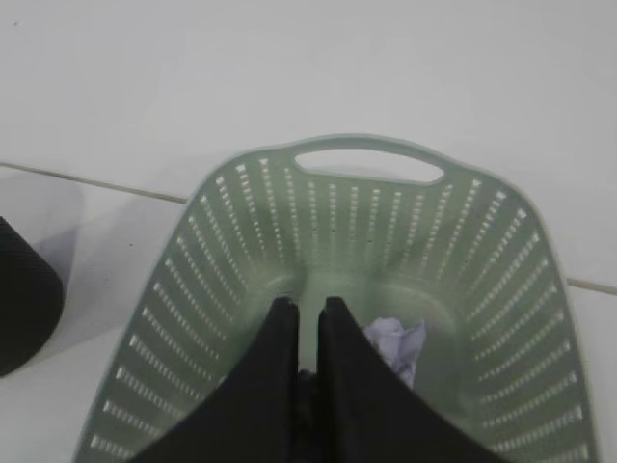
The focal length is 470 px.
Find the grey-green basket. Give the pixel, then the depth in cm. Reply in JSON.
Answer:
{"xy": [242, 222], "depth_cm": 23.8}

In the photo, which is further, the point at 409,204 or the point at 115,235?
the point at 115,235

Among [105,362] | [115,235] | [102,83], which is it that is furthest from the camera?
[102,83]

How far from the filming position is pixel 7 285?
0.231 metres

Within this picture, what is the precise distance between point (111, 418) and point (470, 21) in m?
0.410

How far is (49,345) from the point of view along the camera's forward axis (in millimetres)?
265

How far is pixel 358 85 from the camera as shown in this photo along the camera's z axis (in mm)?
380

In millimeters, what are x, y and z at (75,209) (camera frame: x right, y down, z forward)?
(-158, -2, 320)

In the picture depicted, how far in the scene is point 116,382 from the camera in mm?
164

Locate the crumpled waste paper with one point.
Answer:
[395,344]

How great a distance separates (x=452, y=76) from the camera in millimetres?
380

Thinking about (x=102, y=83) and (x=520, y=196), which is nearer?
(x=520, y=196)

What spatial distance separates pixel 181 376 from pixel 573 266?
224 mm

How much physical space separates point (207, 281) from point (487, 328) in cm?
13.6

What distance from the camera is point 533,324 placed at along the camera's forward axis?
190 mm

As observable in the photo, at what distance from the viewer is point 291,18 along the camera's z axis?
1.438 feet

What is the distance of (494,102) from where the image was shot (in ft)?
1.182

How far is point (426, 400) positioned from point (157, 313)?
136 mm

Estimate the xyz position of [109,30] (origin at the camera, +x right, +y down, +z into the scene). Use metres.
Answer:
(-0.186, -0.168, 0.440)
